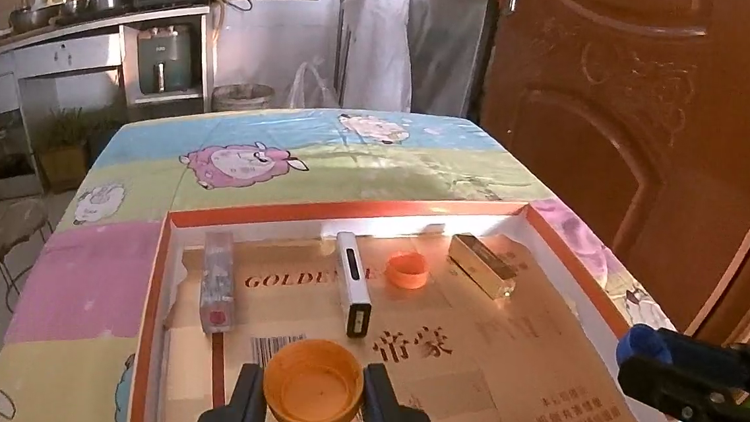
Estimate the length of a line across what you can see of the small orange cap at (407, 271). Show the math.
Physical size ≈ 3.1 cm
Edge pixels: (384, 271), (428, 271)
Size in pixels = 428 − 384 = 44 px
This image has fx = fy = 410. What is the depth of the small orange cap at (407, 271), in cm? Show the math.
Distance from the camera = focal length × physical size / size in pixels = 410 × 3.1 / 44 = 28.9 cm
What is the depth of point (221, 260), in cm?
25.1
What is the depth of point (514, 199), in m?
0.396
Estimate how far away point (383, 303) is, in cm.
25.6
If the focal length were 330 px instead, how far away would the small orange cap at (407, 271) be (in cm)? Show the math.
Distance from the camera = focal length × physical size / size in pixels = 330 × 3.1 / 44 = 23.2 cm
